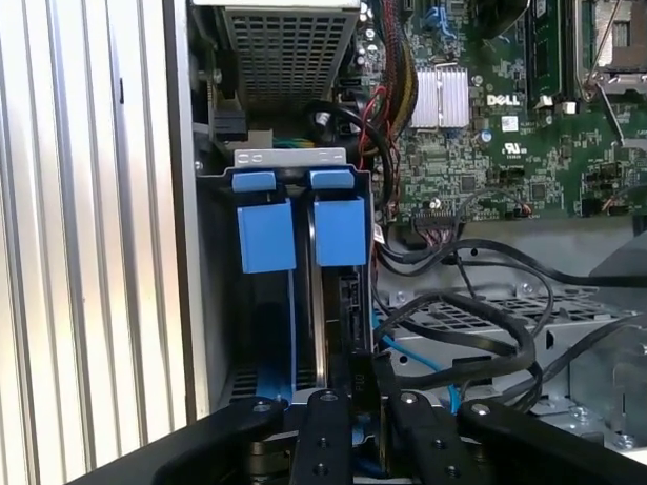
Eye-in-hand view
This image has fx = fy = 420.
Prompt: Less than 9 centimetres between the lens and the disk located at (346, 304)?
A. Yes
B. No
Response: B.

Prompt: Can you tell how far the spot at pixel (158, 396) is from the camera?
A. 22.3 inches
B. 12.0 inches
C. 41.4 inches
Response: B.

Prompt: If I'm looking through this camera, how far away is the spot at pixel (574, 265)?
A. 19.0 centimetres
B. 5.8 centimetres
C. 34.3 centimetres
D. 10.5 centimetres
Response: C.

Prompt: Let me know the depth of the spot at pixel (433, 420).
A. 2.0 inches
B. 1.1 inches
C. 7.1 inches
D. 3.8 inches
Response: D.

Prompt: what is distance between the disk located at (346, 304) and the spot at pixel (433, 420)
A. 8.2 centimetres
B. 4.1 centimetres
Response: A.

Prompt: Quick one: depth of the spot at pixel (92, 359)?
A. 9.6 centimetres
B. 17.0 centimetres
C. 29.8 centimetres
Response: C.

